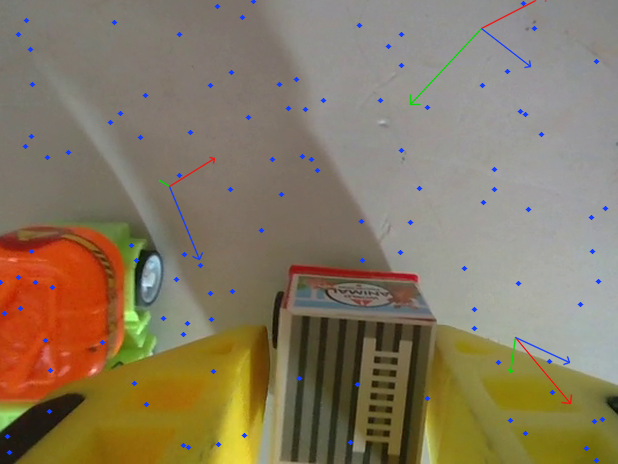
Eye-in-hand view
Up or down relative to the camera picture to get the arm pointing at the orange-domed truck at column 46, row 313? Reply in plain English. That's a move up.
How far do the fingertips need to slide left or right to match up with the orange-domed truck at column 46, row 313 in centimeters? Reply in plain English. It comes to 5.0 centimetres left.
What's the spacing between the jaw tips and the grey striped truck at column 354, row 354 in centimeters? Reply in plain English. I estimate 1.8 centimetres.
